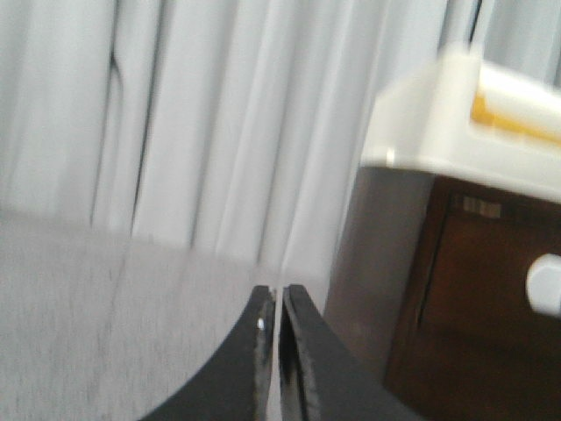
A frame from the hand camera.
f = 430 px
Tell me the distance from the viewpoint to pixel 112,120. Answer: About 0.783 m
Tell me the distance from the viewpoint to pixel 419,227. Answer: About 0.266 m
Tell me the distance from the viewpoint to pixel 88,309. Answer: About 0.461 m
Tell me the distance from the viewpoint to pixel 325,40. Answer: About 0.772 m
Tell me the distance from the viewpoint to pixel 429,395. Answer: About 0.276 m
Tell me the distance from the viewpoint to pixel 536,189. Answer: About 0.270 m
